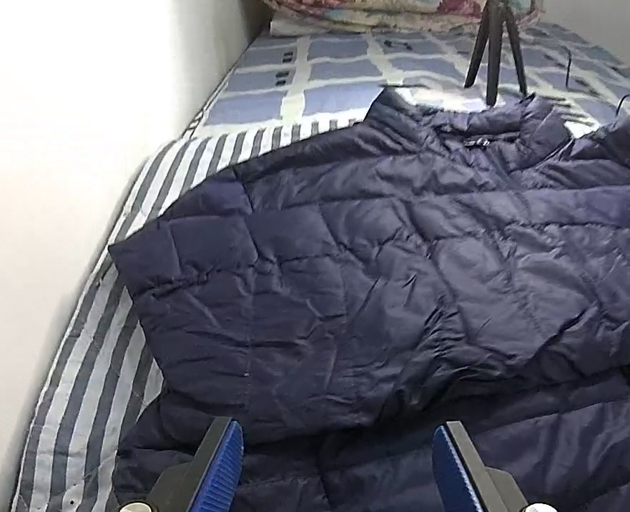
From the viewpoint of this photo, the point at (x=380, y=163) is 39.9 cm away.
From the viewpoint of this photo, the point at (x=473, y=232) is 30.7 cm away.
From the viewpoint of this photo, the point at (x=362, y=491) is 17.6 cm away.
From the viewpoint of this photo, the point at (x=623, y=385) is 19.8 cm away.
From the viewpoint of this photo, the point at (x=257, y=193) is 38.5 cm away.
